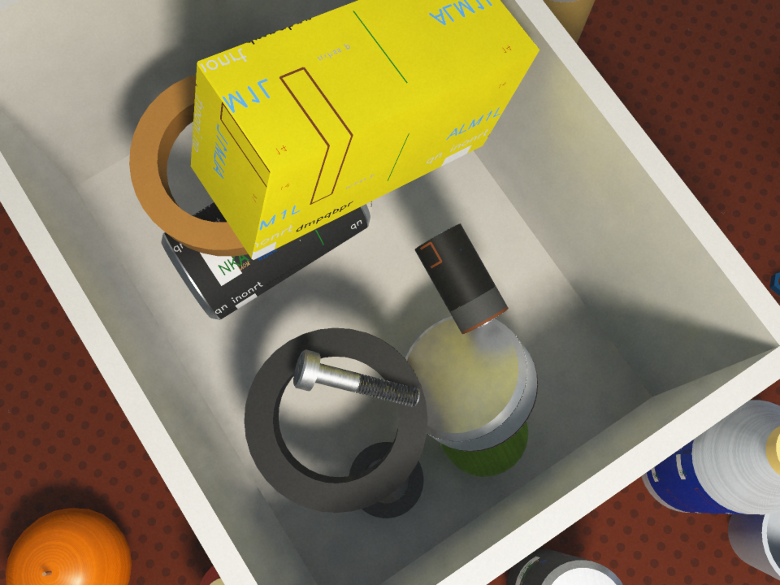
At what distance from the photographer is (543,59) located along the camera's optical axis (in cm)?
49.4

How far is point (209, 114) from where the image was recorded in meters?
0.432

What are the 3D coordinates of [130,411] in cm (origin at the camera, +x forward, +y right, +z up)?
(43.0, -12.6, -5.8)

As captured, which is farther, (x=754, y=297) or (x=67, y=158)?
(x=67, y=158)

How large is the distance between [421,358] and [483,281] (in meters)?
0.072

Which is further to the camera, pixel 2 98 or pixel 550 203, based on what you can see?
pixel 550 203

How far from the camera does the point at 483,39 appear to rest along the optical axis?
0.461 meters

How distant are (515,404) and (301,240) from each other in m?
0.166

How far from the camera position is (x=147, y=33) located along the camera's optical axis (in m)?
0.572

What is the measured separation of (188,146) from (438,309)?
0.234 metres

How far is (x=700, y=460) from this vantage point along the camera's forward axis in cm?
51.8

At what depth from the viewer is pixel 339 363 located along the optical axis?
2.148 feet

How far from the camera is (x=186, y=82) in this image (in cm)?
52.7

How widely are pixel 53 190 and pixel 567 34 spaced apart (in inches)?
12.87

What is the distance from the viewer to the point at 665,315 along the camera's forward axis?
54.3 centimetres

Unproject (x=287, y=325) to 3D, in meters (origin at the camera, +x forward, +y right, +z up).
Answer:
(0.661, -0.077, -0.025)

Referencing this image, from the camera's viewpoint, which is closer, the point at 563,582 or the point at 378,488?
the point at 563,582
